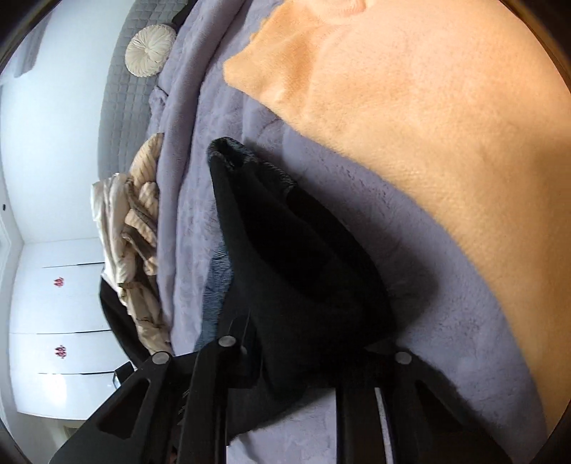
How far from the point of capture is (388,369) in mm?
66

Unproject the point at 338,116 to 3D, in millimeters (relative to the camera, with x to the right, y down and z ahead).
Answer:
(21, -47, 69)

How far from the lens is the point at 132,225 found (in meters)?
0.502

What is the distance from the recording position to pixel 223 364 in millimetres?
73

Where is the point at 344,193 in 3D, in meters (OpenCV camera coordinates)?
(0.028, -0.022, 0.094)

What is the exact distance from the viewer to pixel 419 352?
0.070m

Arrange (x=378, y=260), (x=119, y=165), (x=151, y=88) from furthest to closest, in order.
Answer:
(x=119, y=165), (x=151, y=88), (x=378, y=260)

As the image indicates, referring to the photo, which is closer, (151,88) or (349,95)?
(349,95)

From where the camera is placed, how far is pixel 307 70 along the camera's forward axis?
76 mm

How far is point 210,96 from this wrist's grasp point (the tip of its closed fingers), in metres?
0.214

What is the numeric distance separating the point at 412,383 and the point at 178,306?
0.376 m

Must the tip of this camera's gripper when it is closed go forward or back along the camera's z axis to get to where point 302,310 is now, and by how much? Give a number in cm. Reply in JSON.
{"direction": "back", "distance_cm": 5.5}

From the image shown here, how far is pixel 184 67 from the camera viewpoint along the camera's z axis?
17.8 cm

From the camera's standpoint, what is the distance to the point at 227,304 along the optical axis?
17.4cm

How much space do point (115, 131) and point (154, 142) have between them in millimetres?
947

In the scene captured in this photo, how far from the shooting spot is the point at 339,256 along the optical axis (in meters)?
0.088

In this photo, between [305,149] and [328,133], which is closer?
[328,133]

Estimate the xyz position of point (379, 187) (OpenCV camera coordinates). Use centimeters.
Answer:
(4.0, -2.2, 8.0)

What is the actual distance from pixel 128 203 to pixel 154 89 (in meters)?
0.947

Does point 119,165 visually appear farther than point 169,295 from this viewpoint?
Yes

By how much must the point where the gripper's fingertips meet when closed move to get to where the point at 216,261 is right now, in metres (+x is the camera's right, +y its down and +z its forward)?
(-0.057, -0.020, 0.055)

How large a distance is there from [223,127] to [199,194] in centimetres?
7.8

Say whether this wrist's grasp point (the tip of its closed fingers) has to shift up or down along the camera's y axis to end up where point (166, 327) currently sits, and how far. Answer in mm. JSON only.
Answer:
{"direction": "down", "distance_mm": 240}

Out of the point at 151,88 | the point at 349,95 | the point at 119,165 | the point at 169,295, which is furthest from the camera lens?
the point at 119,165

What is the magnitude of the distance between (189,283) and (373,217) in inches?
10.50

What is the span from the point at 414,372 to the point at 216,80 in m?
0.273

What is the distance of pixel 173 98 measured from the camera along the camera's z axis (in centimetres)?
20.9
